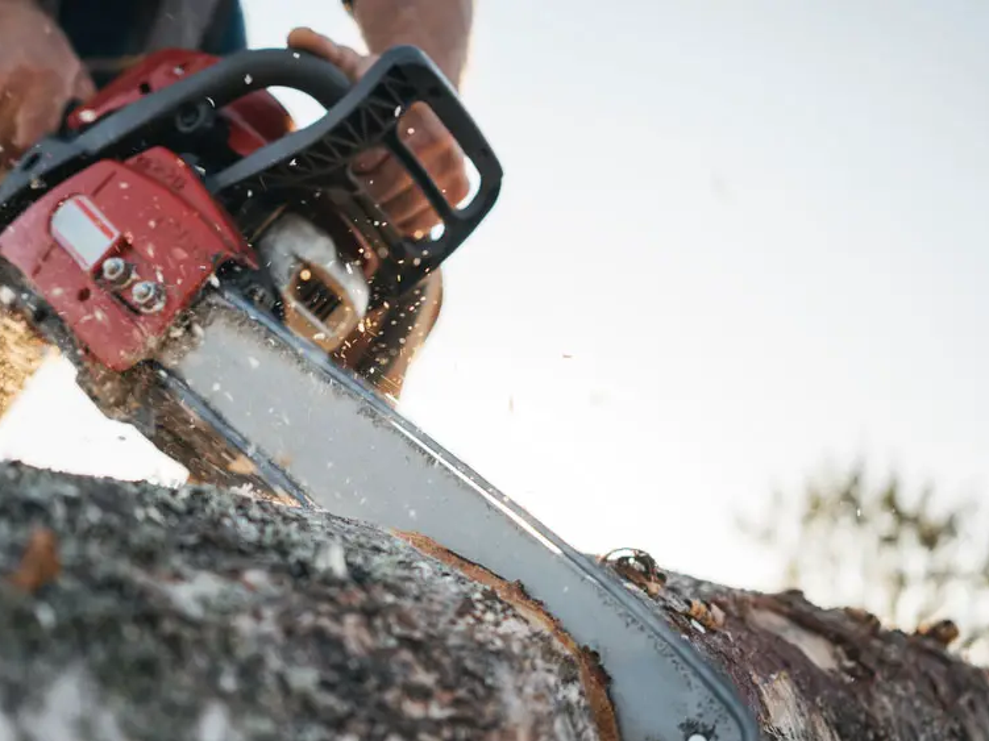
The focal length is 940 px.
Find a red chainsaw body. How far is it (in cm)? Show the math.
Pixel: (134, 225)
Edges: (71, 331), (213, 59)
Span in the image = √((213 − 71)² + (331 − 59)²) = 307 px
Real span ≈ 18.4 cm
Depth = focal length × real span / span in the image = 940 × 18.4 / 307 = 56.3 cm
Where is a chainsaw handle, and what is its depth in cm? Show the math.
Pixel: (361, 133)
Edges: (206, 180), (495, 159)
Span in the image = √((495 − 206)² + (180 − 159)²) = 290 px
Real span ≈ 17.4 cm
Depth = focal length × real span / span in the image = 940 × 17.4 / 290 = 56.4 cm
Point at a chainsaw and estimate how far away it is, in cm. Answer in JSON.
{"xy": [265, 309], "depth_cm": 55.2}
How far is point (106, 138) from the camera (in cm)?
58.0
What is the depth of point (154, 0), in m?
0.817
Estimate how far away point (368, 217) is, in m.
0.615
